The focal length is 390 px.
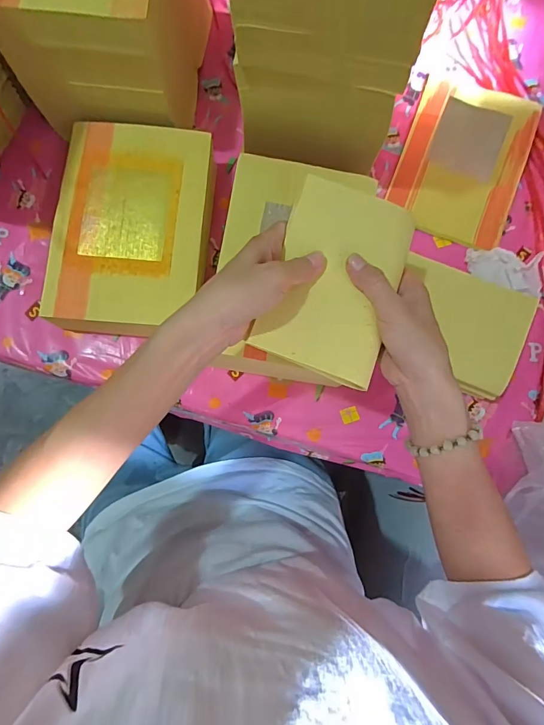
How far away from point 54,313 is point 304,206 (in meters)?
0.279

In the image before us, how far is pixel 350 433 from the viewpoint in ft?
1.496

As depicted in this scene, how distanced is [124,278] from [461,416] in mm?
354

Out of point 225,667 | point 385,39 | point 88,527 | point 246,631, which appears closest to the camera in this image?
point 225,667

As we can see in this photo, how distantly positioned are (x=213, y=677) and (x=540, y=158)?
678mm

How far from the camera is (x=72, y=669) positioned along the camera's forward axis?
0.248m

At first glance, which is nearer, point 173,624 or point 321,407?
point 173,624

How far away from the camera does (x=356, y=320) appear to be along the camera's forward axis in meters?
0.317

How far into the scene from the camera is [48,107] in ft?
1.431

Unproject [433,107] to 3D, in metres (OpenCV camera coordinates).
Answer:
(0.223, -0.352, 0.528)

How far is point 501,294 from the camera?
435 millimetres

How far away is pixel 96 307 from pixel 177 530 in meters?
0.315

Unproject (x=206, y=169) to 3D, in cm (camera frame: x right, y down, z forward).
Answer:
(-7.5, -22.2, 43.7)

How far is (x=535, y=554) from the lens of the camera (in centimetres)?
39.9

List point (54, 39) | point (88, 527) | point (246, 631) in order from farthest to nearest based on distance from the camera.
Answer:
point (88, 527), point (54, 39), point (246, 631)

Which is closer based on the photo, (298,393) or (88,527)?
(298,393)

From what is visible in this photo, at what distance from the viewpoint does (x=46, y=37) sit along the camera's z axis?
355 millimetres

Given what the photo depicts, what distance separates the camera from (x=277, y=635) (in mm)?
251

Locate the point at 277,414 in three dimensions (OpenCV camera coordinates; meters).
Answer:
(0.006, 0.061, 0.455)

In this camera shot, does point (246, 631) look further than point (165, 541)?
No

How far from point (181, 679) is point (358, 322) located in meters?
0.261

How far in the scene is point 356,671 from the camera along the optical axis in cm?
22.6

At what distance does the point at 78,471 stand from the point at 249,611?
16.1cm
